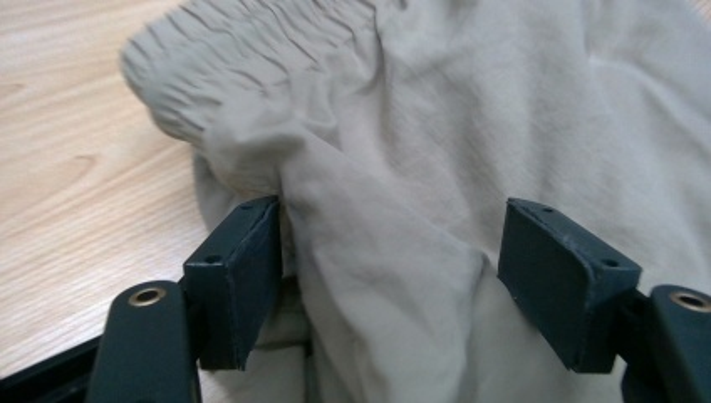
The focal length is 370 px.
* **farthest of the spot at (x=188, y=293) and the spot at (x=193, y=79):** spot at (x=193, y=79)
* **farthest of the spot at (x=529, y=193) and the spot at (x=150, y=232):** spot at (x=150, y=232)
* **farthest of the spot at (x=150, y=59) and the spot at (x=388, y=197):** spot at (x=150, y=59)
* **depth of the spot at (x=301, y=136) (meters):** 0.098
